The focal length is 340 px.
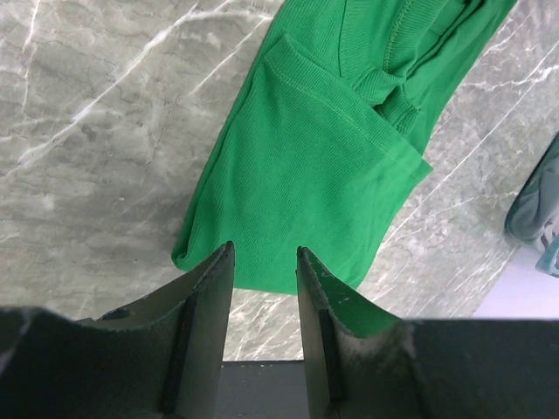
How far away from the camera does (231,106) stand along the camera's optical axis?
202mm

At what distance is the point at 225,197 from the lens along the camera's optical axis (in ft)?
0.691

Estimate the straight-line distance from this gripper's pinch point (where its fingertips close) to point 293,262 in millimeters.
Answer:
118

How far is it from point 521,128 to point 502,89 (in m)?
0.105

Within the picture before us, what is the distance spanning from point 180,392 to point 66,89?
145mm

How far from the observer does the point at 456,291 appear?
0.578 m

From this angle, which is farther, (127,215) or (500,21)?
(500,21)

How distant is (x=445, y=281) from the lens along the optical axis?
525mm

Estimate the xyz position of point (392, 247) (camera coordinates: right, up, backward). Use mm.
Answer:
(129, -40, -385)

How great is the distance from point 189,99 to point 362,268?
0.216 m

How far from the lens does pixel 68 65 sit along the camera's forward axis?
0.150 meters

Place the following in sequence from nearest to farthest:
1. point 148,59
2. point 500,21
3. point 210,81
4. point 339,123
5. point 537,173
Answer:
point 148,59 → point 210,81 → point 339,123 → point 500,21 → point 537,173

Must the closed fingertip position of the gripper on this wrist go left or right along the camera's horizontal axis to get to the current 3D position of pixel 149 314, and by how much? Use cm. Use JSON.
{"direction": "left", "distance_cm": 2.2}

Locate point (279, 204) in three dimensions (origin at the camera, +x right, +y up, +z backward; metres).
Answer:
(0.001, 0.005, -0.234)

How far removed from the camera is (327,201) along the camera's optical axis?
252mm

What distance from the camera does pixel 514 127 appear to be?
426mm

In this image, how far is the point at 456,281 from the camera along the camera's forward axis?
55.6cm

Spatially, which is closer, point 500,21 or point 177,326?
point 177,326

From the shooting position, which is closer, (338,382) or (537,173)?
(338,382)

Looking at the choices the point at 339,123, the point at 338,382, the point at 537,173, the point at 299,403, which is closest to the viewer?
the point at 338,382

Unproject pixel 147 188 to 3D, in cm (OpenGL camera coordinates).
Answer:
(-7.5, 1.4, -19.5)

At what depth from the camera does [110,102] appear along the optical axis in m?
0.166

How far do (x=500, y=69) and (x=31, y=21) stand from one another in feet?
1.297

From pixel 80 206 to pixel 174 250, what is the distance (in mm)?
62

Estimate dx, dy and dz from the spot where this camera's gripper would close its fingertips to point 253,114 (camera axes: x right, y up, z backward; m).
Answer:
(-0.008, 0.074, -0.048)

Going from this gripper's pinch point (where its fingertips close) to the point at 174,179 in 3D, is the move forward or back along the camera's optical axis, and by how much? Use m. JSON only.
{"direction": "forward", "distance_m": 0.053}

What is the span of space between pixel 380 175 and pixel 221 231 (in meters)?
0.129
